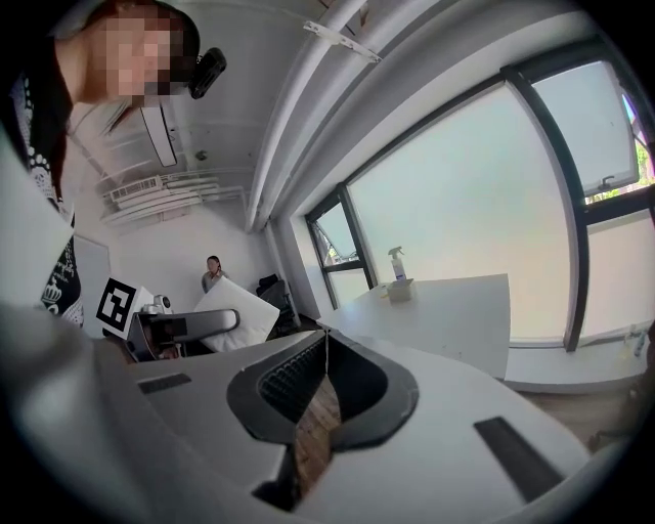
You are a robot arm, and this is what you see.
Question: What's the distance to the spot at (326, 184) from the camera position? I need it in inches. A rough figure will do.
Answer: Approx. 57 inches

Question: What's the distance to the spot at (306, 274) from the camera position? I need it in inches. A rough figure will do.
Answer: Approx. 86 inches

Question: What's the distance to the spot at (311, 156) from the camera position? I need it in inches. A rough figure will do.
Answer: Approx. 50 inches

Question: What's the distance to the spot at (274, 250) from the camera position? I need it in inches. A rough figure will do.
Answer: Approx. 101 inches

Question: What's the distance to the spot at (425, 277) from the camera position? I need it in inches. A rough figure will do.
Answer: Approx. 45 inches

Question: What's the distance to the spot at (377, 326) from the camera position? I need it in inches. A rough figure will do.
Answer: Approx. 22 inches

